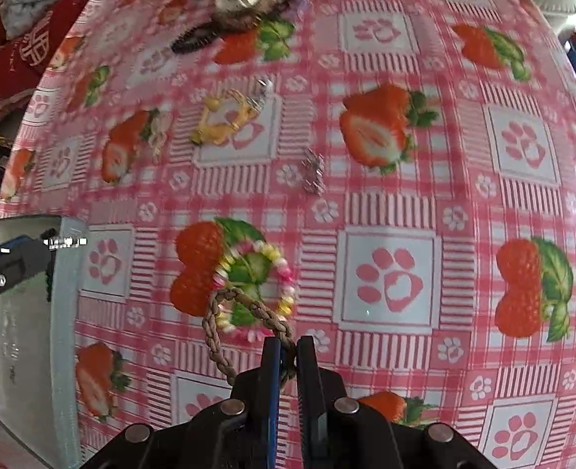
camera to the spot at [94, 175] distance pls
It's 28.9 centimeters away.
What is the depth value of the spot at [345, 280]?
I'd estimate 21.1 centimeters.
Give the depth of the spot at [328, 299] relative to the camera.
The spot at [328, 299] sits about 21.1 centimeters away.
